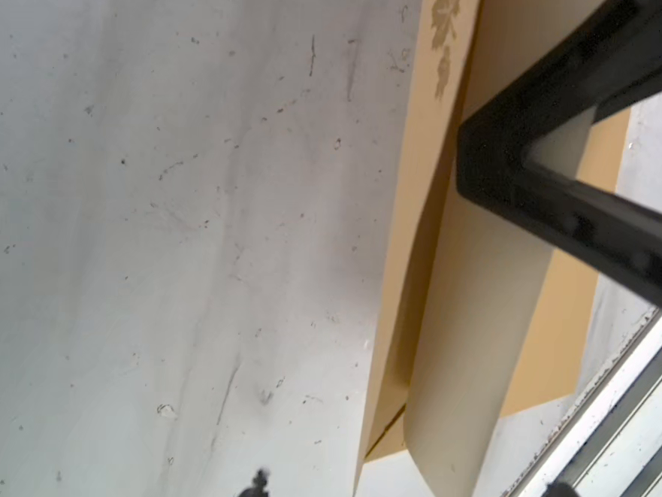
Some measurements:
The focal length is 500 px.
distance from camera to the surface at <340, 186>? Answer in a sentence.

The surface at <340, 186> sits 19.0 cm from the camera.

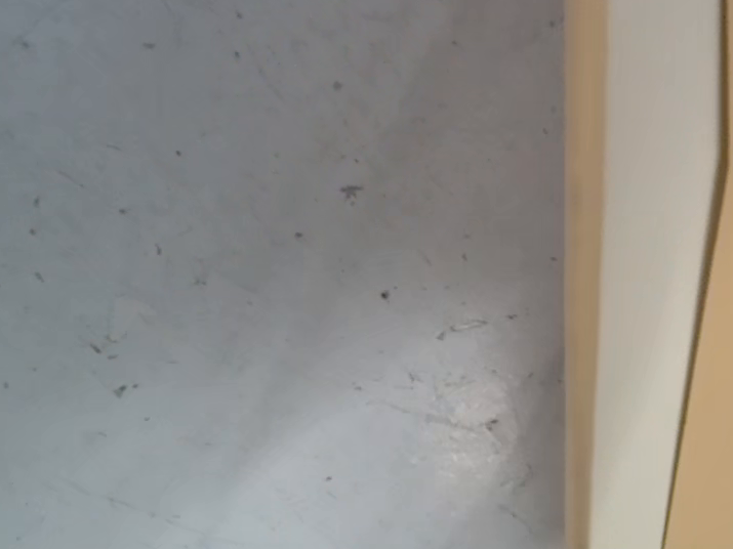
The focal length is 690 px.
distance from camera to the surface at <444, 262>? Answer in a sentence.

The surface at <444, 262> sits 13.5 cm from the camera.

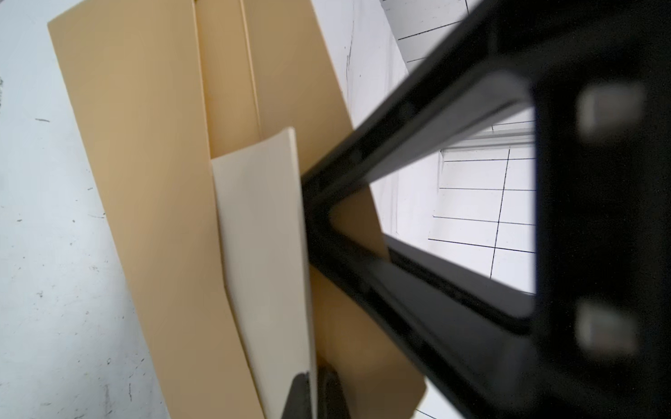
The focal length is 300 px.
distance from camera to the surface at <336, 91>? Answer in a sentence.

The surface at <336, 91> sits 8.5 cm from the camera.

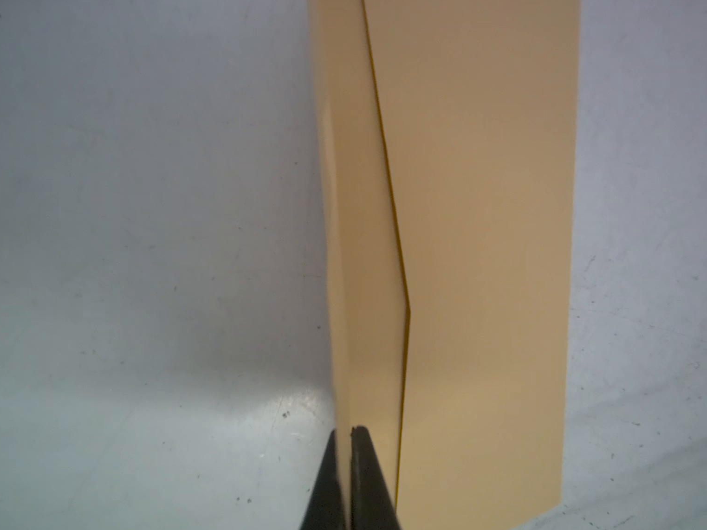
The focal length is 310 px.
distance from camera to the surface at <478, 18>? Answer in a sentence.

The surface at <478, 18> sits 11.0 cm from the camera.

